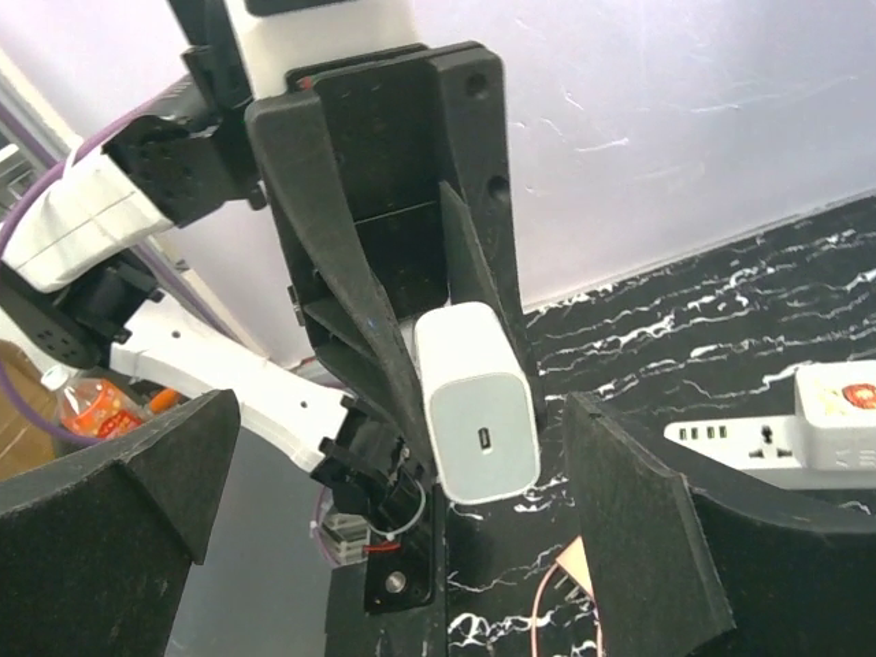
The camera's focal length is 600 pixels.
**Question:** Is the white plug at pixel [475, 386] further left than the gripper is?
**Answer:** No

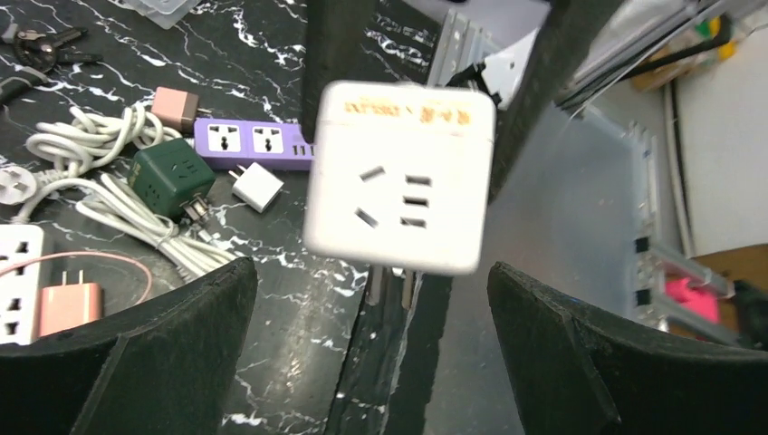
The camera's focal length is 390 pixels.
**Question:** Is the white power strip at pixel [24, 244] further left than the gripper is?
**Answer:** Yes

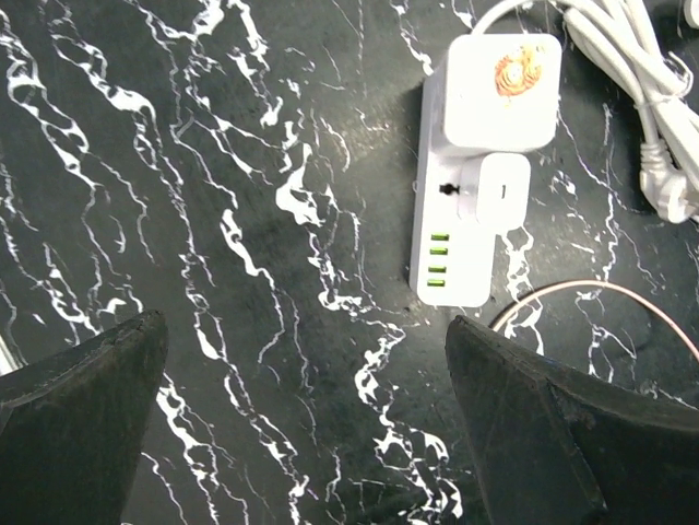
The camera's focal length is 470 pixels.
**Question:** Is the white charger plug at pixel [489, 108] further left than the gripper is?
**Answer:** No

